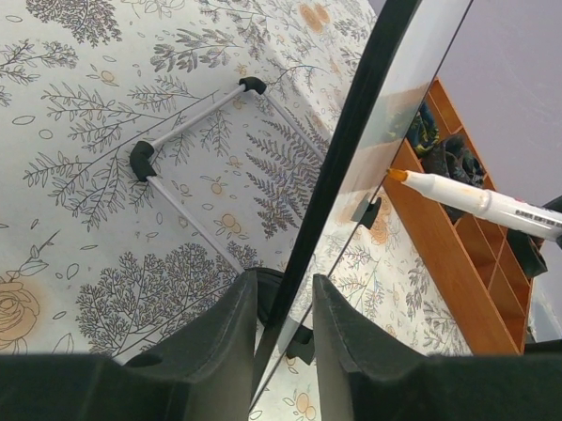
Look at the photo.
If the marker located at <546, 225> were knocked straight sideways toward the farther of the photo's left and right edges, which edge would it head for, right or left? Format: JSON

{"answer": "left"}

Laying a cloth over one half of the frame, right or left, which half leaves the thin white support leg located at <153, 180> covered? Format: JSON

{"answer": "left"}

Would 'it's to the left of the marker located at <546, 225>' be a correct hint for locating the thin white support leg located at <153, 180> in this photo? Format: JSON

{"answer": "yes"}

